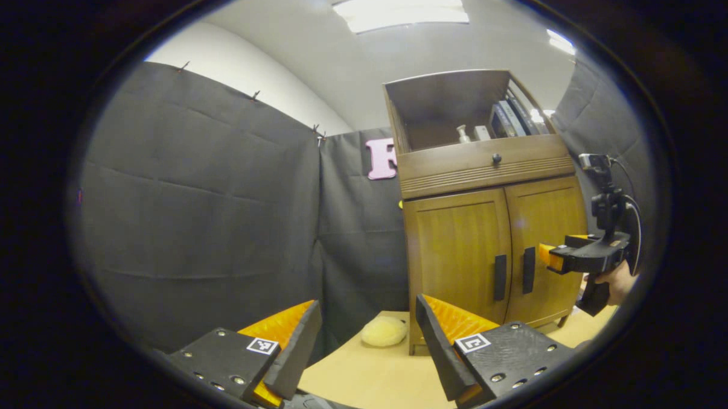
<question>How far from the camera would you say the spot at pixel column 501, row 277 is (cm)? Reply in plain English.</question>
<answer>The spot at pixel column 501, row 277 sits 31.7 centimetres from the camera.</answer>
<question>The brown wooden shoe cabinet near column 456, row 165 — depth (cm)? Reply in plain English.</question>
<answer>From the lens, the brown wooden shoe cabinet near column 456, row 165 is about 43.2 centimetres away.</answer>
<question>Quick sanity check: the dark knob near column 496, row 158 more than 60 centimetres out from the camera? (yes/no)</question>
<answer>No.</answer>
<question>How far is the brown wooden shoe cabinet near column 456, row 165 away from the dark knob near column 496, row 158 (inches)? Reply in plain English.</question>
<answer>Between the brown wooden shoe cabinet near column 456, row 165 and the dark knob near column 496, row 158, the distance is 4.2 inches.</answer>
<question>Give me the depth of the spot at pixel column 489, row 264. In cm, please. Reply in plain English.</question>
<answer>Relative to the camera, the spot at pixel column 489, row 264 sits at a depth of 34.5 centimetres.</answer>
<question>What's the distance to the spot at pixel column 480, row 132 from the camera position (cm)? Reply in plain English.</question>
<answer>Seen from the camera, the spot at pixel column 480, row 132 lies at a depth of 47.0 centimetres.</answer>
